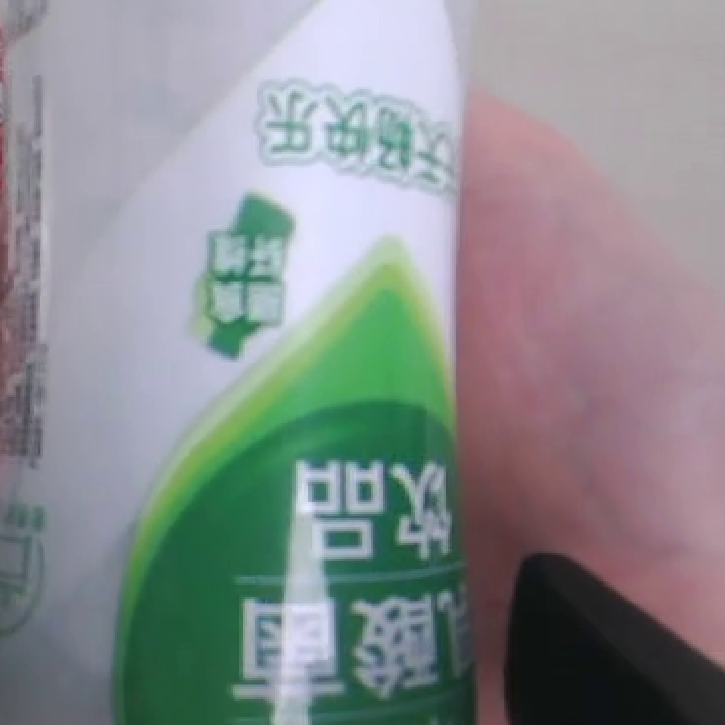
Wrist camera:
To bring the palm within the gripper's grasp, should the gripper travel toward the camera image's left side? -> no
If you swept your gaze across the photo from one side edge to the other, which edge, left or right, should you start from to reach the palm as late as possible? -> left
